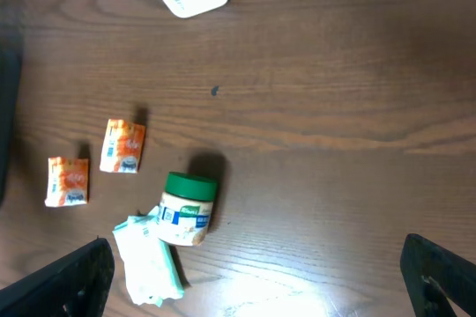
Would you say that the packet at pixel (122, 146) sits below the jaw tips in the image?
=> no
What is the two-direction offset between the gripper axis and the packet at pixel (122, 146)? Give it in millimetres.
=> left: 185 millimetres, down: 83 millimetres
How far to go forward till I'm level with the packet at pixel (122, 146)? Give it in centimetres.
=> 30.1 centimetres
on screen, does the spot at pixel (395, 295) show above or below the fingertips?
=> below
